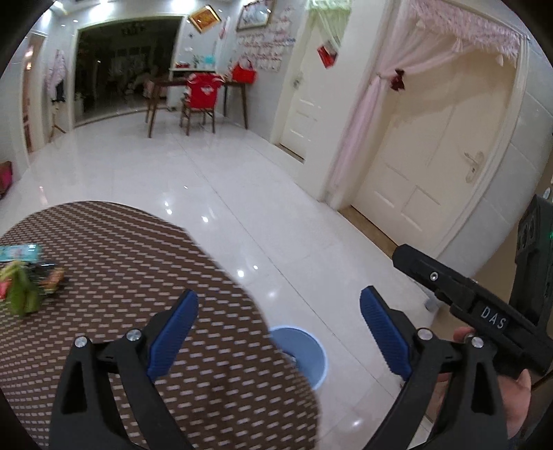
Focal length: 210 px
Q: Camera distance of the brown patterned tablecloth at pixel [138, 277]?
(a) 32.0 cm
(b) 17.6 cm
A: b
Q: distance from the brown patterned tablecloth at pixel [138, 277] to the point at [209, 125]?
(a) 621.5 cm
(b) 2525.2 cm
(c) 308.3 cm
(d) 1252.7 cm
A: c
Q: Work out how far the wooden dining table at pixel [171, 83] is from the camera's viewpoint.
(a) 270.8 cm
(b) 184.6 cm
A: b
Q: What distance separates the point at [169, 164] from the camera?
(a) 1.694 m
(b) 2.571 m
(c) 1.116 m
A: a
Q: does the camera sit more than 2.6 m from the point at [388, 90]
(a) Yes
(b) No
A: b
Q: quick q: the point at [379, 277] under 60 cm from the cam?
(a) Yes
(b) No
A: b
